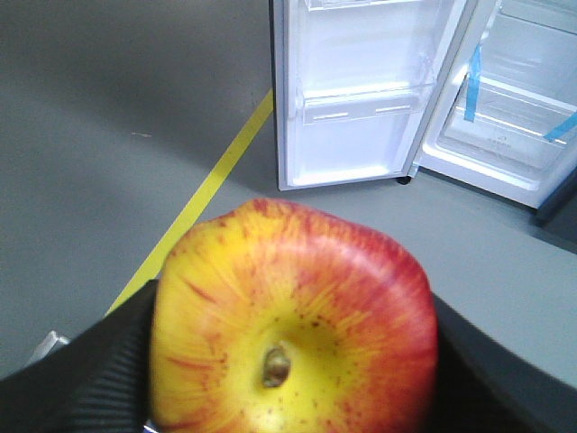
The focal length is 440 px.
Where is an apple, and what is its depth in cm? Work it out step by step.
Location: (295, 320)
Edges: (153, 315), (435, 315)
Apparent size = 435 - 153 = 282 px
Physical size ≈ 6.0 cm
Distance from the camera = focal length * physical size / apparent size = 440 * 6.0 / 282 = 9.4 cm
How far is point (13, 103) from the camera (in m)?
1.572
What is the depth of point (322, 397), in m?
0.095
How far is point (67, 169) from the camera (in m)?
1.411
